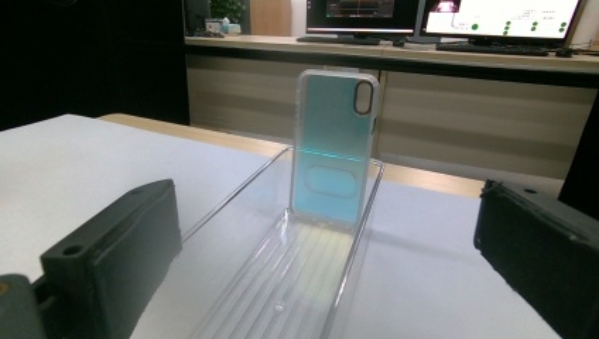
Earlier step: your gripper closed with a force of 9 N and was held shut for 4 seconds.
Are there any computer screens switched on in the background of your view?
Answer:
Yes, there are.
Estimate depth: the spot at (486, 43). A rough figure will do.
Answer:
145 cm
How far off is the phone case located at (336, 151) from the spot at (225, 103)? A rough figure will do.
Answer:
154 cm
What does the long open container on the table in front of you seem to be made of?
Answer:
It seems to be made of clear plastic.
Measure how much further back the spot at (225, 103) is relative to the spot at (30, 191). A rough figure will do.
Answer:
136 cm
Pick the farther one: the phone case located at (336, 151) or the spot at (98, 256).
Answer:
The phone case located at (336, 151)
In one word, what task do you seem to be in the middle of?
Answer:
Grasping
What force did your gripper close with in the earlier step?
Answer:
9 N
